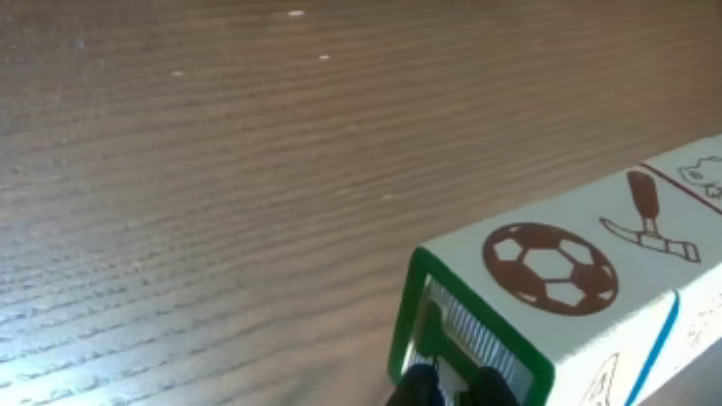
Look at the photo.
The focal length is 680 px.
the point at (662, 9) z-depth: 34 cm
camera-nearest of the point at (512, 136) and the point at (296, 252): the point at (296, 252)
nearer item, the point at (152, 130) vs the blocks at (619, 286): the blocks at (619, 286)
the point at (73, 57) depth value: 20 cm
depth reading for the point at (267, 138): 23 cm
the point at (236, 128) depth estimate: 22 cm
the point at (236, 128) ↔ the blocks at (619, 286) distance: 15 cm
